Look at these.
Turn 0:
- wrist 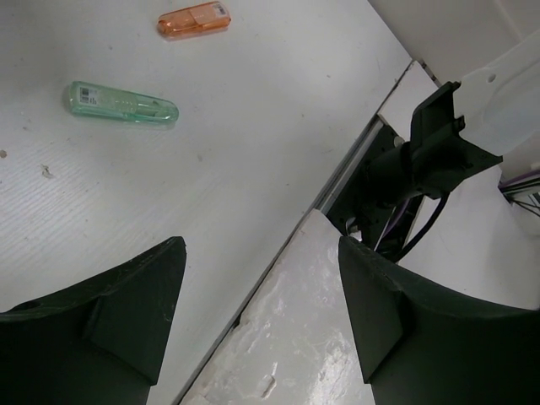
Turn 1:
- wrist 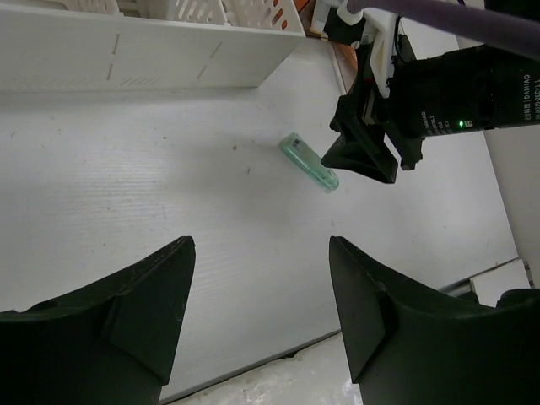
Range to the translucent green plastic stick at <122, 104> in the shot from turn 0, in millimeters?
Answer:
268 millimeters.
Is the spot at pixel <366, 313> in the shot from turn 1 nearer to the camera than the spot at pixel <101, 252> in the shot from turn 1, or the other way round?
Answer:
The spot at pixel <366, 313> in the shot from turn 1.
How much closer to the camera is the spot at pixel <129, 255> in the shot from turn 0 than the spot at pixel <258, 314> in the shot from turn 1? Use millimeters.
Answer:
62 millimeters.
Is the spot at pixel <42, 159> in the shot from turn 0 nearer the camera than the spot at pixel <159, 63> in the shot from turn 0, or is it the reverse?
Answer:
The spot at pixel <42, 159> in the shot from turn 0.
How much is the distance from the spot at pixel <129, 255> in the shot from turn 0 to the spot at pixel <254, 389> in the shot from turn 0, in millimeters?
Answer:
148 millimeters.
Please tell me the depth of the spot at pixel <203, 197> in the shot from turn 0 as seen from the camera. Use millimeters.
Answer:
296 millimeters.
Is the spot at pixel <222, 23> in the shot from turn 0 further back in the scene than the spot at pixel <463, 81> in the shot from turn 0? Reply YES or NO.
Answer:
YES.
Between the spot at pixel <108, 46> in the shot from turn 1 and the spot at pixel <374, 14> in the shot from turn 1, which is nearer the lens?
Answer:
The spot at pixel <374, 14> in the shot from turn 1.
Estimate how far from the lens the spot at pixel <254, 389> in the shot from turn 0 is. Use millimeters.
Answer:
269 millimeters.
